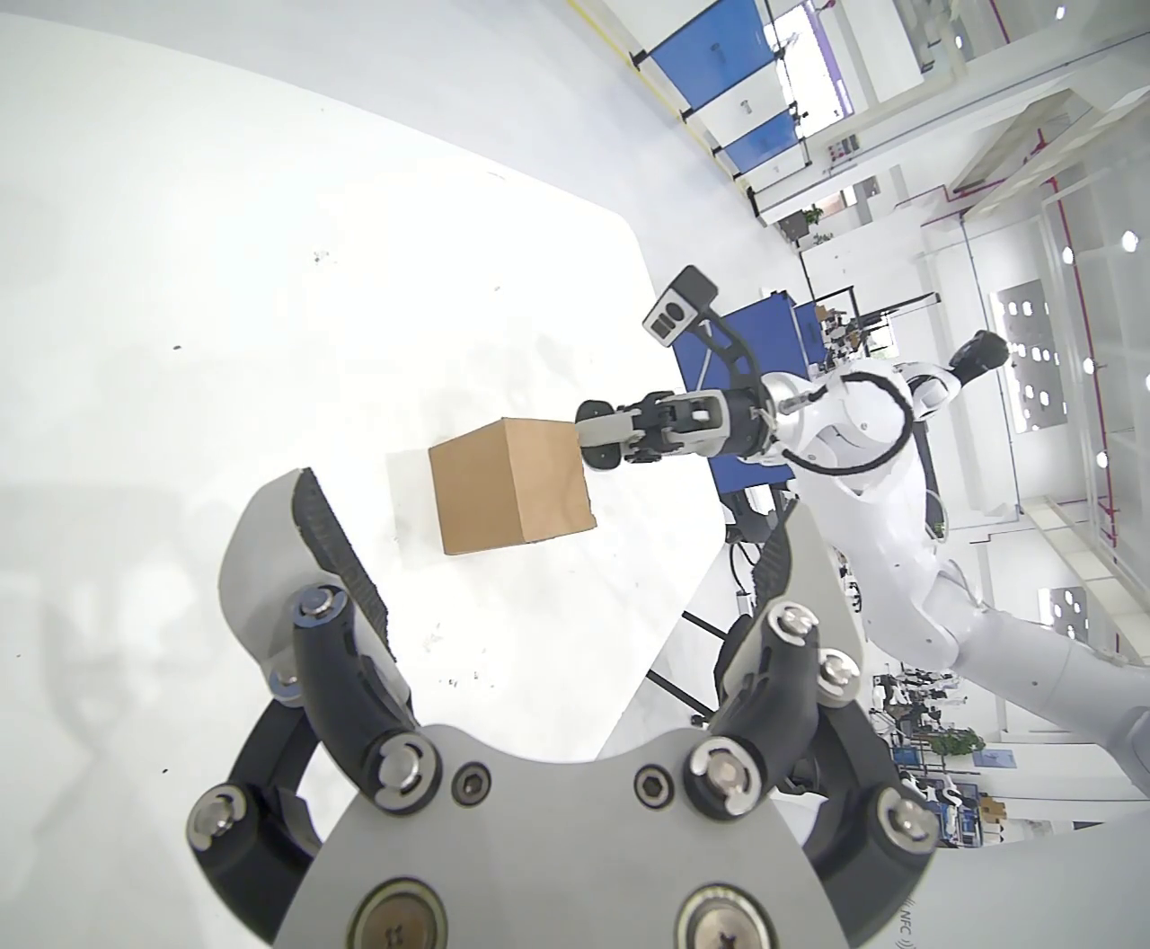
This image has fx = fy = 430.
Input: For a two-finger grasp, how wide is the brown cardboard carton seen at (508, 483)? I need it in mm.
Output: 108 mm
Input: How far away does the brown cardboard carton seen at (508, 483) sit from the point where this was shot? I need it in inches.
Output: That's 10.6 in.
